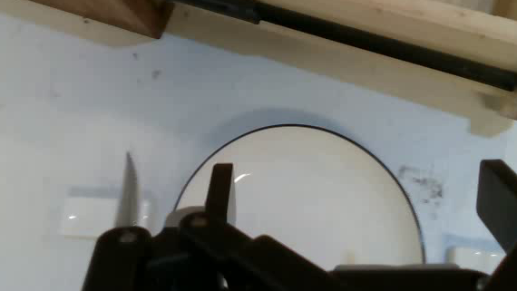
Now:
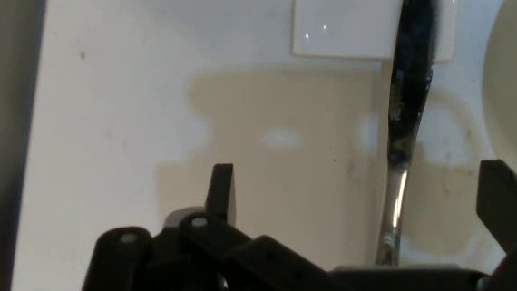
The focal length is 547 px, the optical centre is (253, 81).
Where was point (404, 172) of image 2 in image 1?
out of view
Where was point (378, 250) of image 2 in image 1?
out of view
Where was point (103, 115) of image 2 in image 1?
out of view
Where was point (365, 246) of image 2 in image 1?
out of view
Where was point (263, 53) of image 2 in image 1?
[43, 234]
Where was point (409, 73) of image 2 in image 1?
hidden
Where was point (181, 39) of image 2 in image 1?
out of view
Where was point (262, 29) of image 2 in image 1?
[44, 219]
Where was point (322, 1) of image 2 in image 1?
[78, 201]
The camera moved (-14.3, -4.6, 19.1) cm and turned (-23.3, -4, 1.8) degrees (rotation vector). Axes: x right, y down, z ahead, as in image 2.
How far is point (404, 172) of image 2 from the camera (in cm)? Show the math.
In image 1: out of view, so can't triangulate
Depth ≈ 26.7 cm
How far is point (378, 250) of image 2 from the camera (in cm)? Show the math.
In image 1: out of view, so can't triangulate
Depth ≈ 27.7 cm
